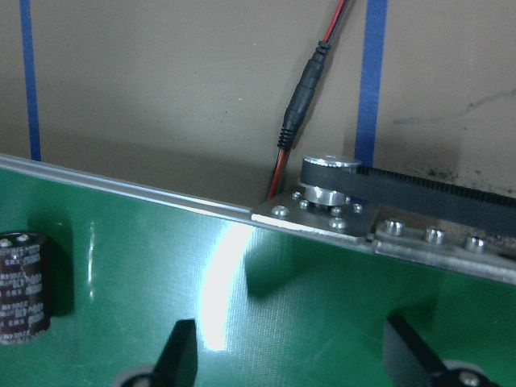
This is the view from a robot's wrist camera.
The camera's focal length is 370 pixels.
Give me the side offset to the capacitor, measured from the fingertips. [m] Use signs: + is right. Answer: -0.131
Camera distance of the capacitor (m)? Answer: 0.186
